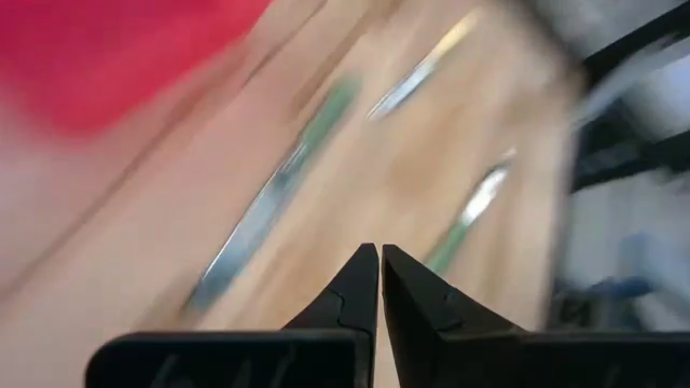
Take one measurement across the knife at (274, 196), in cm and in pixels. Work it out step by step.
True span ≈ 2.0 cm
Opposite edges: (262, 188), (286, 205)
Span in the image = √((286 − 262)² + (205 − 188)²) = 29 px
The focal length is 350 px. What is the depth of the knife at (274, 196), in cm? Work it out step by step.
Depth = focal length × true span / span in the image = 350 × 2.0 / 29 = 24.1 cm
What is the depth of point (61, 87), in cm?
19.4
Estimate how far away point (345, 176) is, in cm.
27.5
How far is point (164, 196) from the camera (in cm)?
20.6
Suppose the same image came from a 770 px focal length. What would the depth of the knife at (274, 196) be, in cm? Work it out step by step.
Depth = focal length × true span / span in the image = 770 × 2.0 / 29 = 53.1 cm
